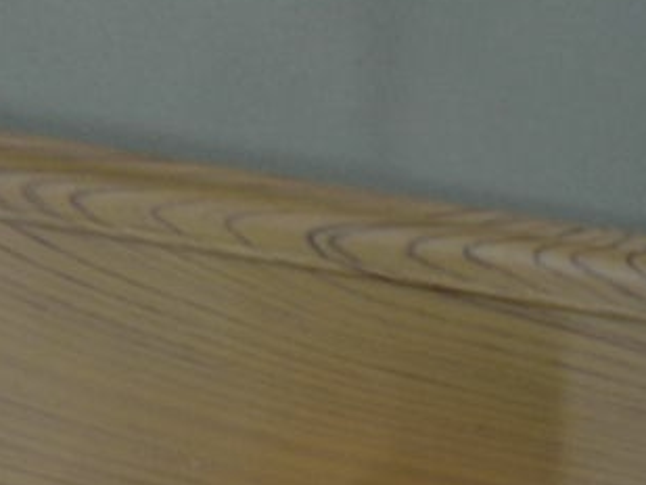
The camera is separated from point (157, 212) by 17 cm.
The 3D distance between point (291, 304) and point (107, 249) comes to 3 cm.
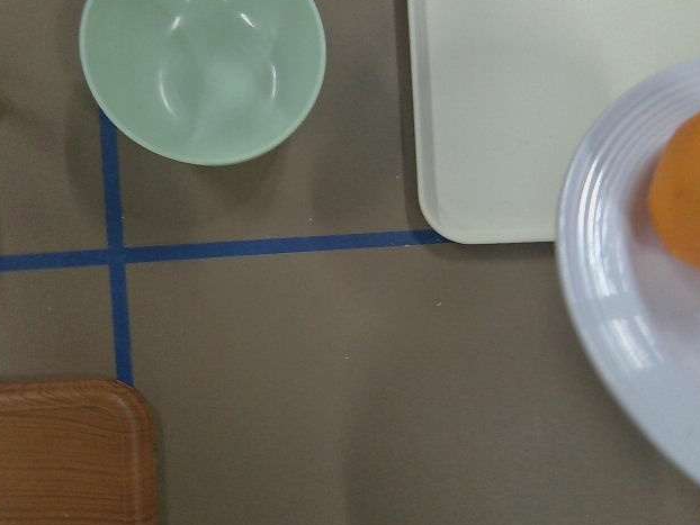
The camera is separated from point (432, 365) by 35 cm.
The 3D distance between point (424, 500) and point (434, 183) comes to 21 cm.
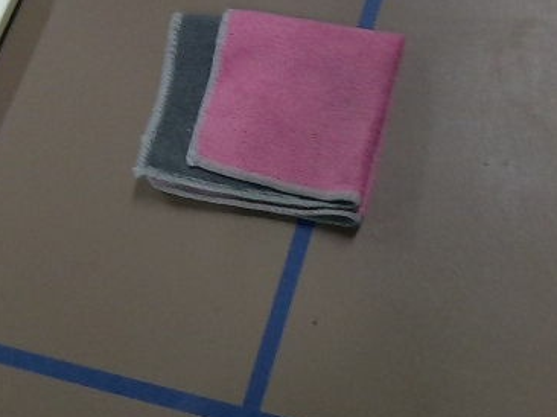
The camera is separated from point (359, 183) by 39 cm.
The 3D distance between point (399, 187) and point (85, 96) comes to 20 cm.
